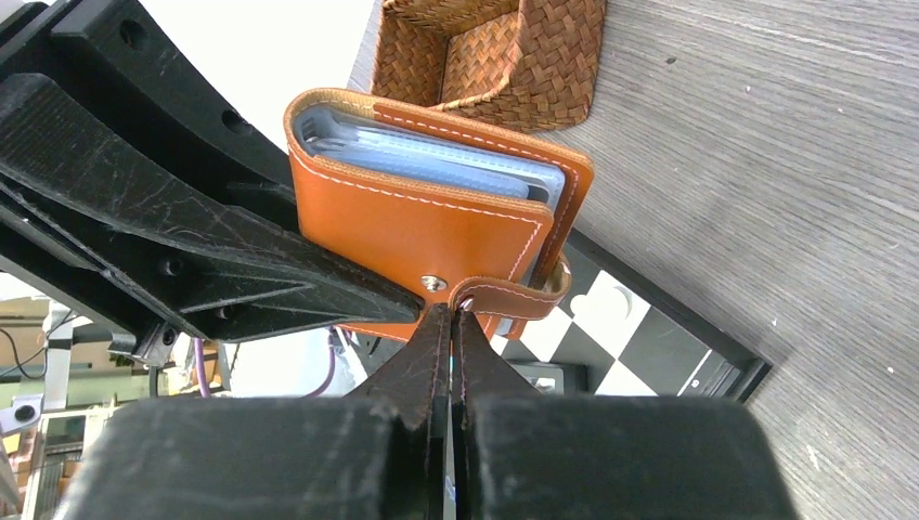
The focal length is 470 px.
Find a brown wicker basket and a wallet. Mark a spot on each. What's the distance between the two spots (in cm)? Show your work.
Brown wicker basket: at (489, 60), depth ≈ 41.0 cm
Wallet: at (441, 197), depth ≈ 11.3 cm
Offset in the image plane ≈ 16.4 cm
Depth offset = 41.0 - 11.3 = 29.7 cm
Straight-line distance = √(offset in the image plane² + depth offset²) = √(16.4² + 29.7²) = 33.9 cm
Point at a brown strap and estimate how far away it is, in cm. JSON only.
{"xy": [505, 298], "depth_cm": 13.7}
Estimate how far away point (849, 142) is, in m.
0.21
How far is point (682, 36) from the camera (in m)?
0.28
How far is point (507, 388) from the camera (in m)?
0.08
